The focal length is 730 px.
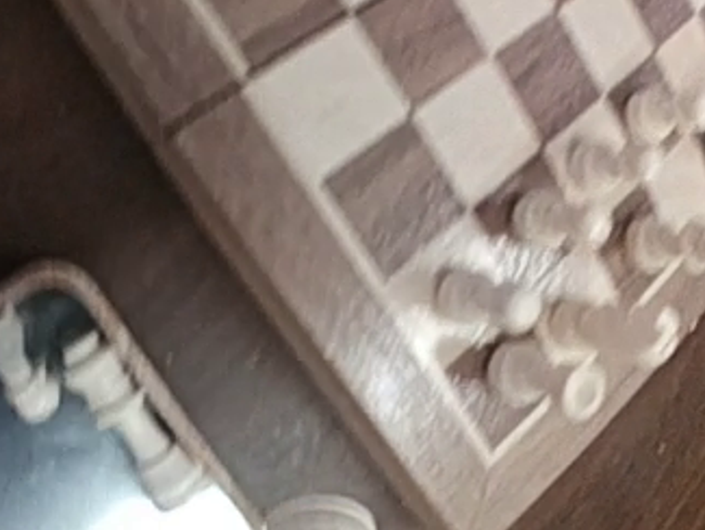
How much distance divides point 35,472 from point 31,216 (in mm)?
64

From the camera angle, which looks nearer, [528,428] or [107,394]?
[107,394]

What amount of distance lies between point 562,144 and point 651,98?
0.119ft

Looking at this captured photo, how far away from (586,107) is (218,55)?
110mm

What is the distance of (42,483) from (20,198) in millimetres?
72

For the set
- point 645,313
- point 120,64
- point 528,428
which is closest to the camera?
point 120,64

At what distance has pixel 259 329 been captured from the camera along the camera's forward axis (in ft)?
0.63

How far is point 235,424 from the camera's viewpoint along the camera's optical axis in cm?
19.1

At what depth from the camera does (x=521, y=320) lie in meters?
0.16

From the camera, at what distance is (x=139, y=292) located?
0.18 m

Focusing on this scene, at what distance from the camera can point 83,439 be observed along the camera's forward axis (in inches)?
6.77

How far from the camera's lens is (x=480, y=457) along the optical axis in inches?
7.66

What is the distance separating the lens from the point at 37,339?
0.16m

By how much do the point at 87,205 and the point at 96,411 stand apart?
0.05 meters

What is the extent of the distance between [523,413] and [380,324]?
54mm

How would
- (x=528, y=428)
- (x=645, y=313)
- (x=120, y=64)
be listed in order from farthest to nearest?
1. (x=528, y=428)
2. (x=645, y=313)
3. (x=120, y=64)

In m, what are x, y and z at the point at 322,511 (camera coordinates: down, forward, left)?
(0.035, 0.101, 0.004)

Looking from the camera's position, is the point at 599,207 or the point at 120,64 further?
the point at 599,207

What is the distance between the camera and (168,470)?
0.17 m

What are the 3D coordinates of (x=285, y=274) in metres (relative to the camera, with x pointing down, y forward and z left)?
(0.002, 0.168, 0.016)

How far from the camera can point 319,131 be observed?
170 millimetres

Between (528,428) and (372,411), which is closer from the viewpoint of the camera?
(372,411)

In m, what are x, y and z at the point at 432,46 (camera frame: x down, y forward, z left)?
(-0.056, 0.182, -0.021)
